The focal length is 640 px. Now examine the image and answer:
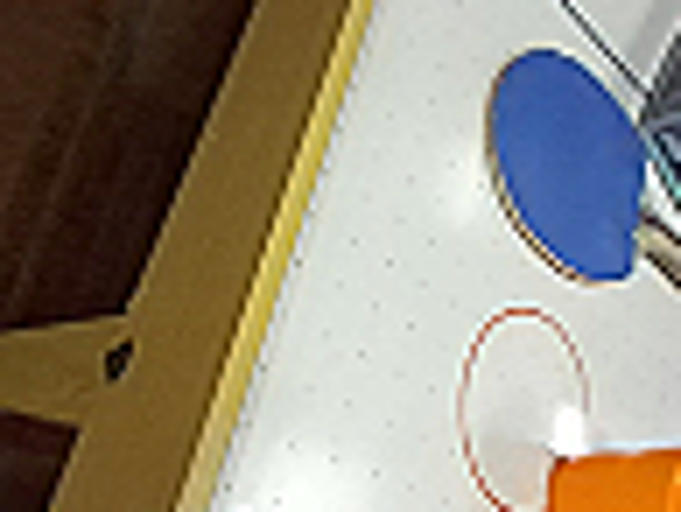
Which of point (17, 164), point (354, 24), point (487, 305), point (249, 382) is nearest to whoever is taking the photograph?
point (249, 382)

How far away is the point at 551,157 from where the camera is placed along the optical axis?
1.375ft

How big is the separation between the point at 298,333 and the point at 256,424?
0.045m

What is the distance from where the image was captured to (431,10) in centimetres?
38.2

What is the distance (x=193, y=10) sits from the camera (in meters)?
1.190

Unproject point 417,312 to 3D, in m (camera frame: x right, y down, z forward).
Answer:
(0.041, 0.030, 0.339)

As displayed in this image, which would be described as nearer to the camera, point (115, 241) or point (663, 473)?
point (663, 473)

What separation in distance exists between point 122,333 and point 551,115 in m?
0.304

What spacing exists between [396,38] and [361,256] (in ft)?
0.426

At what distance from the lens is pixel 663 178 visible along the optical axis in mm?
524

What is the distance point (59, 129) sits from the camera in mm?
1013

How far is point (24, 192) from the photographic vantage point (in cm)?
96.6

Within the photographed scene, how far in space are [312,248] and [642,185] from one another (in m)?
0.299

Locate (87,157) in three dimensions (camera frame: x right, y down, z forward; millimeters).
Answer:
(-408, -159, 1031)

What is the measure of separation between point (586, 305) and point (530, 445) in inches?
4.40

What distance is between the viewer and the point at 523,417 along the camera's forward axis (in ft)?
1.243

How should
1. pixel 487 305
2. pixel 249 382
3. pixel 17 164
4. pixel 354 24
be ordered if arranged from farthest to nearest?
1. pixel 17 164
2. pixel 487 305
3. pixel 354 24
4. pixel 249 382

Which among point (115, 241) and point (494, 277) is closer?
point (494, 277)

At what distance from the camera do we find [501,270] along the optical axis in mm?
387

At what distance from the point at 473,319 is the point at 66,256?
2.623ft

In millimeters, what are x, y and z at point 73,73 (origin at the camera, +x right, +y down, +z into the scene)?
(-433, -296, 1039)

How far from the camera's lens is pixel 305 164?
28.4cm
